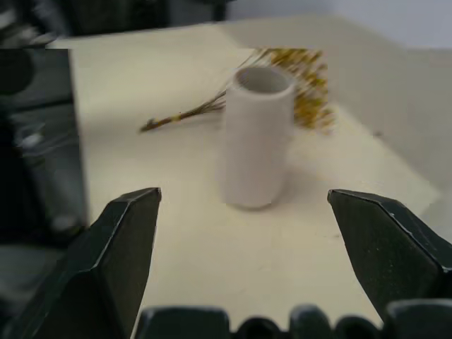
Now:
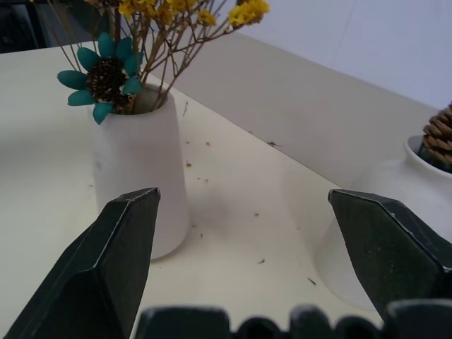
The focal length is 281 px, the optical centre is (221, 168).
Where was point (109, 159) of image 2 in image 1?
[234, 123]
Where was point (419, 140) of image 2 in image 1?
out of view
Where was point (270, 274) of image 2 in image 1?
[341, 250]
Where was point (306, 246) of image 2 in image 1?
hidden
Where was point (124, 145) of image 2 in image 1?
[249, 115]
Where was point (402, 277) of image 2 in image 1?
on the gripper
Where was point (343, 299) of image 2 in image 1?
hidden
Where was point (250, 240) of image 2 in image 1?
[331, 217]
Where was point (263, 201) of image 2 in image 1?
[354, 187]
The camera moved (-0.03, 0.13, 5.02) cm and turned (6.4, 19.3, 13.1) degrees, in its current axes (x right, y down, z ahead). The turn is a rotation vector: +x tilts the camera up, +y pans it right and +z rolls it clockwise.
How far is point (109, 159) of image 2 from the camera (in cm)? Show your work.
In image 1: (234, 123)
Lens distortion: small
Corrected for the turn = (234, 123) rotated by (-6.4, -19.3, -13.1) degrees = (131, 163)
Shift in x = 131 - 109 = 22 px
Pixels from centre = 131 - 221 = -90 px
Depth = (focal length * move right - pixels from centre * move ahead) / shift = (281 * (-0.03) - (-90) * 5.02) / 22 = (-8.43 - (-451.8)) / 22 = 443.37 / 22 = 20.2 cm
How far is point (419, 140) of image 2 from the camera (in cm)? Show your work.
In image 1: out of view, so can't triangulate
Depth ~ 18.7 cm
